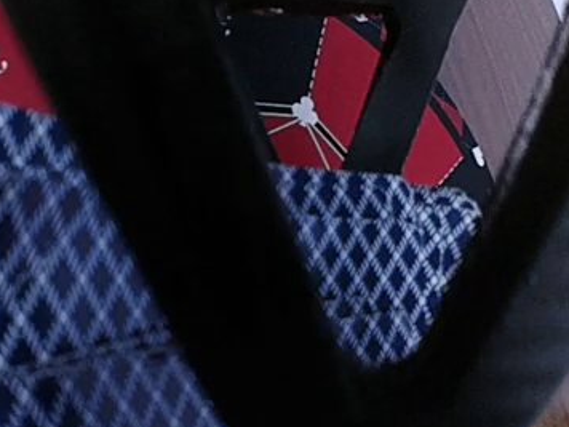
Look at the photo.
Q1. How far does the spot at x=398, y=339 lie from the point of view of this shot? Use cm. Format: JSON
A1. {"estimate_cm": 7.4}

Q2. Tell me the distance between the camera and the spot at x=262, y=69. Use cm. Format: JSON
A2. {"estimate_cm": 27.4}

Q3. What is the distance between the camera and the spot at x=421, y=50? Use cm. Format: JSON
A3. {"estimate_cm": 10.2}

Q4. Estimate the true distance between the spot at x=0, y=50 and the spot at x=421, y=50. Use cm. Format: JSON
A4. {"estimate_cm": 17.9}

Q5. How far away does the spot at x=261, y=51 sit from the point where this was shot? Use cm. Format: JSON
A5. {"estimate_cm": 27.5}

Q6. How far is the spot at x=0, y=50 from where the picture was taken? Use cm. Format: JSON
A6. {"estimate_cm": 20.0}

